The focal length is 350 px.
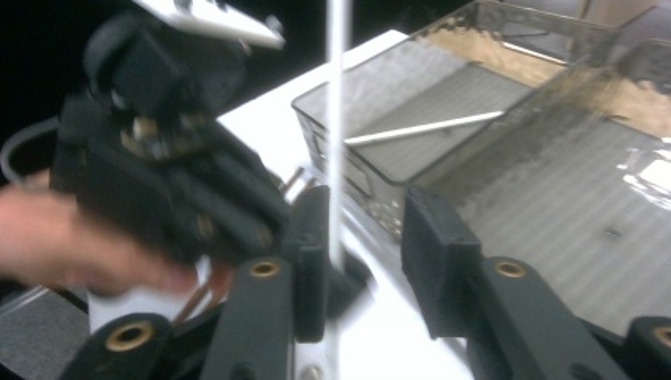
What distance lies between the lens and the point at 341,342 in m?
0.242

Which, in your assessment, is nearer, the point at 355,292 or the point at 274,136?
the point at 355,292

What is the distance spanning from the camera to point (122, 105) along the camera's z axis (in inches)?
5.24

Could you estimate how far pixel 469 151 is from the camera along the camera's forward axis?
0.238 meters

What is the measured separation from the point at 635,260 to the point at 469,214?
113 millimetres

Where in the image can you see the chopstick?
(337, 119)

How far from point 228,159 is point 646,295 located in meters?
0.273

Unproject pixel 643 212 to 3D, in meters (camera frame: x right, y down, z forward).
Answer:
(0.234, 0.017, 0.260)

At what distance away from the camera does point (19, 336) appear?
1085mm

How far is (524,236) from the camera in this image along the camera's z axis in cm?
26.6

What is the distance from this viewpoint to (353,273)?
0.144 metres

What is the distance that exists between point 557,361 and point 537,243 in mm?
245

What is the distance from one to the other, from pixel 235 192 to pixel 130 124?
5.1 centimetres

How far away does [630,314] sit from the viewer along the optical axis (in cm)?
21.7

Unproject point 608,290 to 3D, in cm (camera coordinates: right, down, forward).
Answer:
(18.3, 6.7, 22.9)

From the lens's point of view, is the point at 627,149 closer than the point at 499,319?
No

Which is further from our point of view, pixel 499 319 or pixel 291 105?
pixel 291 105

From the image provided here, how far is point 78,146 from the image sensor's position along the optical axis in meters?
0.124
